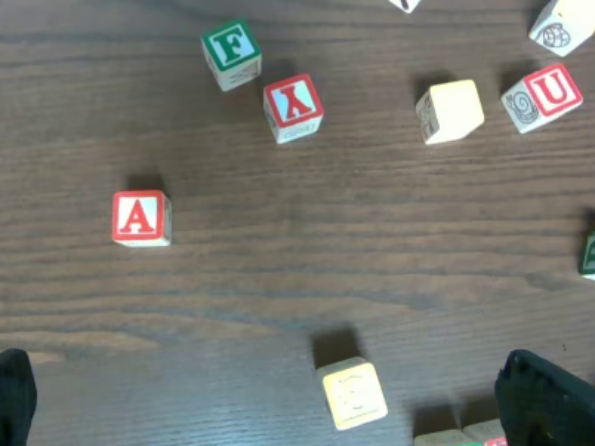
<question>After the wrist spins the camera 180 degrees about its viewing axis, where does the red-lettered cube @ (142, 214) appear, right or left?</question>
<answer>Right</answer>
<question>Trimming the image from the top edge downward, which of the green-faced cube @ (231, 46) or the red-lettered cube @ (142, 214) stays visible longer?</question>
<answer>The red-lettered cube</answer>
